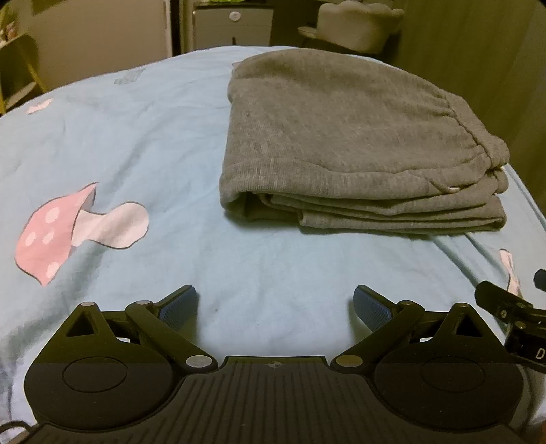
Is it point (385, 28) or point (183, 85) that's farther from the camera?
point (385, 28)
Is it point (208, 343) or point (462, 201) that's farther from the camera?
point (462, 201)
Is it point (130, 50) or point (484, 254) that's farther from the camera?
point (130, 50)
